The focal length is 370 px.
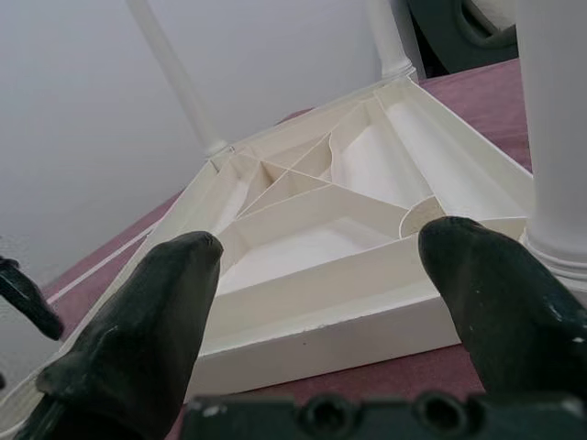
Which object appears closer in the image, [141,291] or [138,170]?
[141,291]

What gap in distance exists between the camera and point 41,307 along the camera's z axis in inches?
9.58

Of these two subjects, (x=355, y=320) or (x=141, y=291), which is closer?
(x=141, y=291)

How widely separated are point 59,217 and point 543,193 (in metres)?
0.927

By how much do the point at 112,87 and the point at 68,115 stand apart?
0.113 m

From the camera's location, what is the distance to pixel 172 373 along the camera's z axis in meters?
0.069

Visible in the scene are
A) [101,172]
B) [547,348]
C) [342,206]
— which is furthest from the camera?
[101,172]

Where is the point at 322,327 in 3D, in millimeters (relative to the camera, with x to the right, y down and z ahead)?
(11, 42, 140)

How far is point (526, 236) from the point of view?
12.3cm

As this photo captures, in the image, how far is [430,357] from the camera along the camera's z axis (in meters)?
0.140

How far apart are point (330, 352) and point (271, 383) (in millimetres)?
33

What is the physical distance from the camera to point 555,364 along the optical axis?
6.0 cm

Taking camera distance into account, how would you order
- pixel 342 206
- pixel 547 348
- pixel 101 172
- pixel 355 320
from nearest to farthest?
1. pixel 547 348
2. pixel 355 320
3. pixel 342 206
4. pixel 101 172

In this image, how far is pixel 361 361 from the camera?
0.484 ft

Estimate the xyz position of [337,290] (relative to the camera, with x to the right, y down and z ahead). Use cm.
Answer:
(1.9, 3.3, 16.3)

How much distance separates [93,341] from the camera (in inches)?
2.31

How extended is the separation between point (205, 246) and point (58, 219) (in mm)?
882

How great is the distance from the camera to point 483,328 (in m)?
0.077

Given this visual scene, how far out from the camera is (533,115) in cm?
10.3

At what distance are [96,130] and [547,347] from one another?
36.79 inches

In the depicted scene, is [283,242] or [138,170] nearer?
[283,242]

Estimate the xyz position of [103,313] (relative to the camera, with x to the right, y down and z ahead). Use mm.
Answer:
(-33, 17, 64)

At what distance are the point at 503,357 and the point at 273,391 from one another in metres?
0.111
